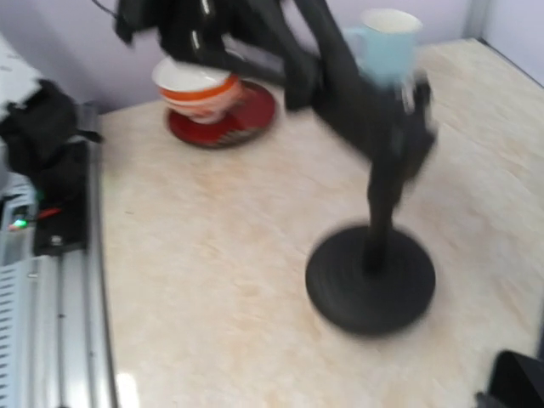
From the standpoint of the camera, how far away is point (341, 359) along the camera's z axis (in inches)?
14.35

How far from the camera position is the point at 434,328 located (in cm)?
37.6

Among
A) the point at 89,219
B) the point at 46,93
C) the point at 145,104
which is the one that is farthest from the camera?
the point at 145,104

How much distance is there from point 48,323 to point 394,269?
33.9 centimetres

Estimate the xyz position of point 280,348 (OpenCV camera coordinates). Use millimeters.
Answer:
(12, 129, 375)

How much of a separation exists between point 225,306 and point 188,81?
1.110 ft

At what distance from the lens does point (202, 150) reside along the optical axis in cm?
57.2

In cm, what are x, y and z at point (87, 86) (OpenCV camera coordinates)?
(-29.3, -19.2, 66.3)

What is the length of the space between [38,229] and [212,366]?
271mm

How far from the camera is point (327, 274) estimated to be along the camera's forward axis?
0.378m

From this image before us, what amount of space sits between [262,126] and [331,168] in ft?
0.370

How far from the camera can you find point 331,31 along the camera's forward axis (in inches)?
7.64

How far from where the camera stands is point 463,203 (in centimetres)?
47.8

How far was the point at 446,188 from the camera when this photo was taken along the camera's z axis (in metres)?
0.497

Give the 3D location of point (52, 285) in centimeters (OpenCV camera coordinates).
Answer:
(-23.1, 8.7, 43.2)

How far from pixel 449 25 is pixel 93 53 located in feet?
2.165

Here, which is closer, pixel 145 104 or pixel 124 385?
pixel 124 385

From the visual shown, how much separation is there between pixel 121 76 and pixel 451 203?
530 mm

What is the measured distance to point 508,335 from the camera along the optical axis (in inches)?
14.30

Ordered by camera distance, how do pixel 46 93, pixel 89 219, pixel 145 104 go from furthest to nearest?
pixel 145 104 → pixel 89 219 → pixel 46 93

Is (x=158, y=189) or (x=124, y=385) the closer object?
(x=124, y=385)

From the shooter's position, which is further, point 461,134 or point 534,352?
point 461,134

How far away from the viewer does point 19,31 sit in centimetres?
56.6
